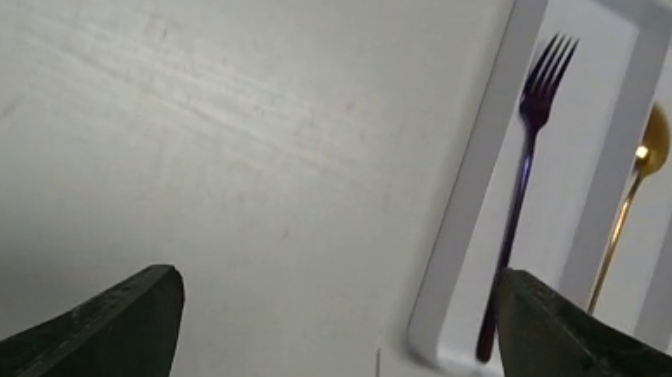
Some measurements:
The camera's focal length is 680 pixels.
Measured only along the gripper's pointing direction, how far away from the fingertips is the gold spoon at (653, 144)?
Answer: 10.1 inches
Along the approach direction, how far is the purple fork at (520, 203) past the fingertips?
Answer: 7.9 inches
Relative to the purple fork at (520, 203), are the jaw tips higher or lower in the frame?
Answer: lower
